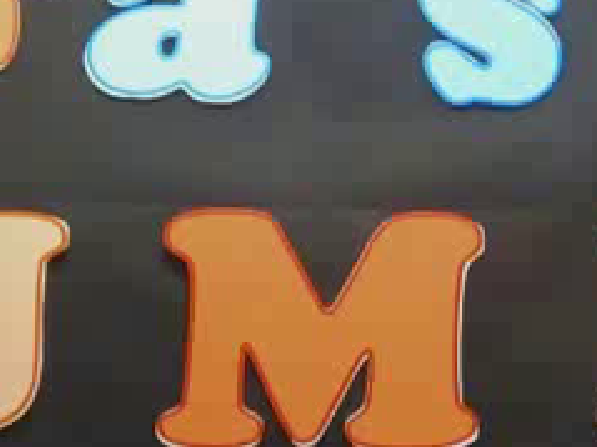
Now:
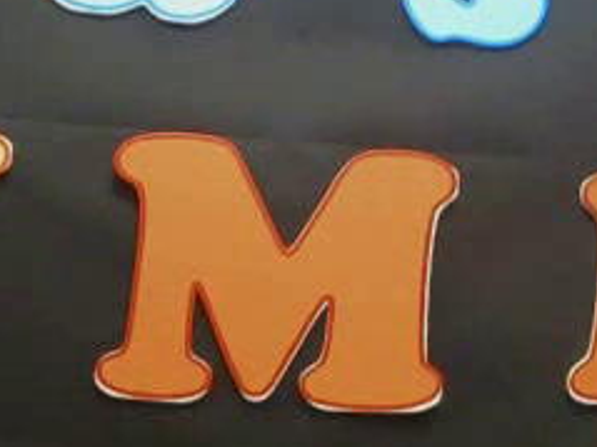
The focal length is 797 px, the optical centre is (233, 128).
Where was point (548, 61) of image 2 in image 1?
[564, 115]
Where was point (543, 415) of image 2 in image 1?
[575, 446]
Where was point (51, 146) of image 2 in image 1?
[104, 225]
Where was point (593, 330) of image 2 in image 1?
out of view
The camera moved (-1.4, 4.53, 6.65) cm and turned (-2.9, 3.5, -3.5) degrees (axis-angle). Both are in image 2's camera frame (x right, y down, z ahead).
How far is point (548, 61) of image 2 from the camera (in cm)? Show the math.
In image 1: (564, 115)
Lens distortion: too large to triangulate
Estimated depth ≈ 84.3 cm
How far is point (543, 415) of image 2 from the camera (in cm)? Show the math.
In image 1: (575, 446)
Lens distortion: too large to triangulate
Estimated depth ≈ 74.6 cm
